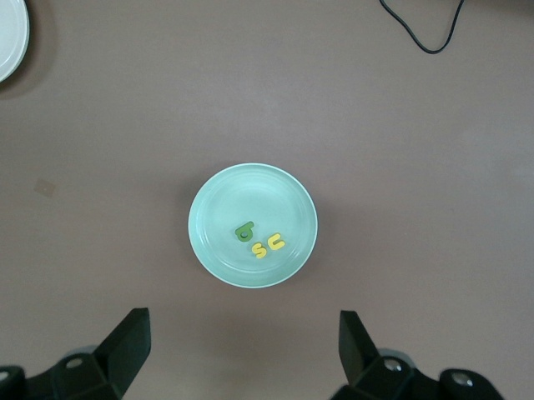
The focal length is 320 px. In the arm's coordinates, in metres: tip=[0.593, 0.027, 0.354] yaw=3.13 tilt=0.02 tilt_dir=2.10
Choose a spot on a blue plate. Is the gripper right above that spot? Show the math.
Blue plate: pixel (253, 216)
Going straight down, the gripper lands at: (257, 208)
Error right in the image: about -0.007 m
Error up in the image: about -0.013 m
Image right, in the arm's axes = (cos(yaw), sin(yaw)) = (cos(3.13), sin(3.13)) = (-1.000, 0.012)
Image up, in the arm's axes = (-sin(yaw), cos(yaw)) = (-0.012, -1.000)
Move = error right * image right + error up * image up = -0.007 * (-1.000, 0.012) + (-0.013) * (-0.012, -1.000) = (0.007, 0.013) m
Target = tip + move = (0.593, 0.027) + (0.007, 0.013) = (0.600, 0.040) m
Distance to move = sqrt(0.007^2 + 0.013^2) = 0.015 m
Lined up (within 0.02 m)? 0.015 < 0.02, so yes
